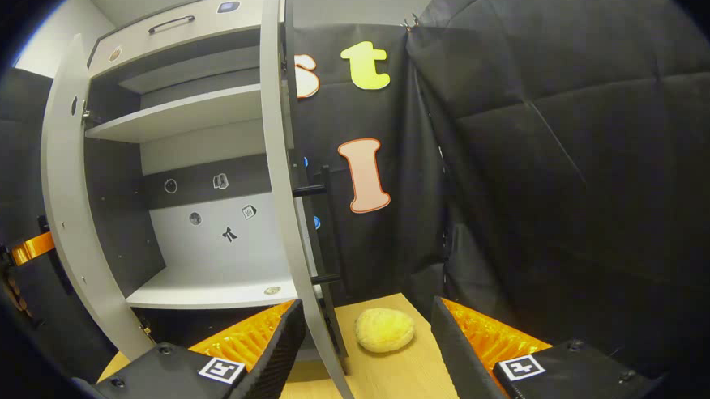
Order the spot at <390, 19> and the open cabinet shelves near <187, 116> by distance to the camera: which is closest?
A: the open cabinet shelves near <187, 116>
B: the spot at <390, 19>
A

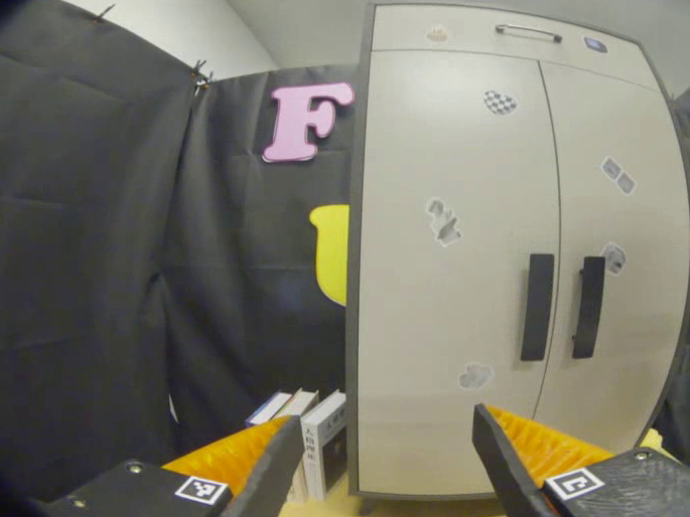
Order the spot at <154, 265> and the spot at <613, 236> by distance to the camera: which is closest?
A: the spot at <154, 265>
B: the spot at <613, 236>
B

